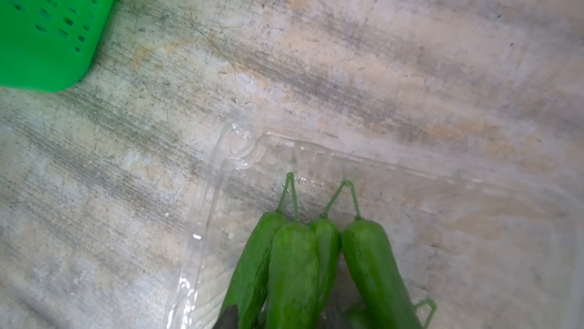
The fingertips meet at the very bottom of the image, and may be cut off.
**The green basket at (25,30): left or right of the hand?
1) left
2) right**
1

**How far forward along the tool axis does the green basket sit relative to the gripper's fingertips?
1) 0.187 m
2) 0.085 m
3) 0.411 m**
2

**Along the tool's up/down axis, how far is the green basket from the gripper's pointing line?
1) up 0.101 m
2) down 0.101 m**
1

